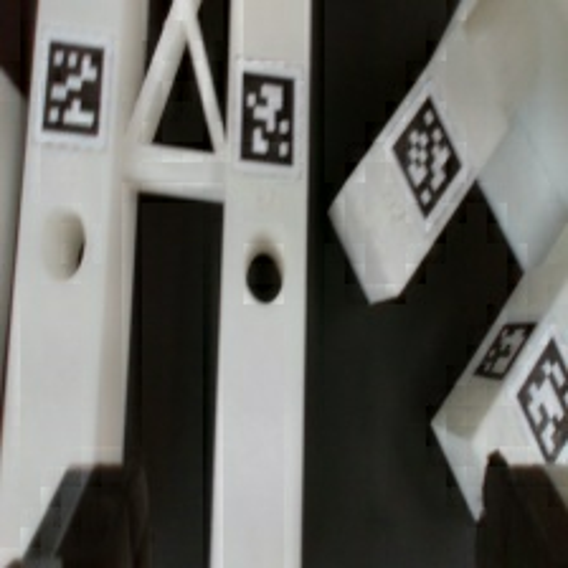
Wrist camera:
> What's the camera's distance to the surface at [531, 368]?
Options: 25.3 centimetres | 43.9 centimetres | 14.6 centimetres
14.6 centimetres
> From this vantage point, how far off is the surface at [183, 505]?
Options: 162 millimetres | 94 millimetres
162 millimetres
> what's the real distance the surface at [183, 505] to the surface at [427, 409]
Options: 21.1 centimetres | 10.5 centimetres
10.5 centimetres
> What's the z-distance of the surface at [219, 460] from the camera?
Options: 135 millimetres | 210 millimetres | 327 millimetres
135 millimetres
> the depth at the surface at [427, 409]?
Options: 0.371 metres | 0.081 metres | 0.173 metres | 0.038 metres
0.173 metres
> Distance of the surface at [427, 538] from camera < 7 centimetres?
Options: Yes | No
No
